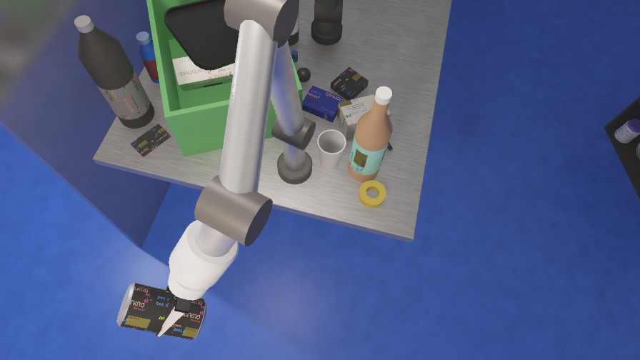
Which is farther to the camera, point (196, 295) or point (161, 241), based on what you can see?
point (161, 241)

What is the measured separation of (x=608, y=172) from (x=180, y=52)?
1.98 metres

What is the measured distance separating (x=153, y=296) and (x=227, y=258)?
0.612 ft

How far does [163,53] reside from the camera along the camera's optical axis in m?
1.05

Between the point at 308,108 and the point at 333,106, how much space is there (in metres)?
0.07

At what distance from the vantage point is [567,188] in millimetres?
2002

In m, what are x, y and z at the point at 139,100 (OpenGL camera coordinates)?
(-0.429, 0.189, -1.023)

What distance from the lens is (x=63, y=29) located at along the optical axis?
107.1 cm

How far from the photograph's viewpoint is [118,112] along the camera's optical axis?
3.384 ft

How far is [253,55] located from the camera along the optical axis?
51.2 cm

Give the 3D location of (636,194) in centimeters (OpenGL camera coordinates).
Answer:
(147.0, -6.8, -200.2)

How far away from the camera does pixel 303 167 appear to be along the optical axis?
101.7cm

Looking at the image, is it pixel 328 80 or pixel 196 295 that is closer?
pixel 196 295

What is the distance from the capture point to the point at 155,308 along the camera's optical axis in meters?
0.65

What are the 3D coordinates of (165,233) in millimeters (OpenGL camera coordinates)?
(-657, -226, -1829)

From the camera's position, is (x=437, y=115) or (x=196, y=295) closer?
(x=196, y=295)

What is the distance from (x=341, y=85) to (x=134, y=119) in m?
0.53

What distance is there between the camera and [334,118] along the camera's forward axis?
112.3 cm

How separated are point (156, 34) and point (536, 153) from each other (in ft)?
5.91

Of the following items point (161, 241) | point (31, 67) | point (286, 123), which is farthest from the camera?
point (161, 241)

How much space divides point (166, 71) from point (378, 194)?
1.906ft

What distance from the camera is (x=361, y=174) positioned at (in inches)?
39.91

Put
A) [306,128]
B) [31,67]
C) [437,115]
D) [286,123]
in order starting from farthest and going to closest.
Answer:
1. [437,115]
2. [31,67]
3. [306,128]
4. [286,123]
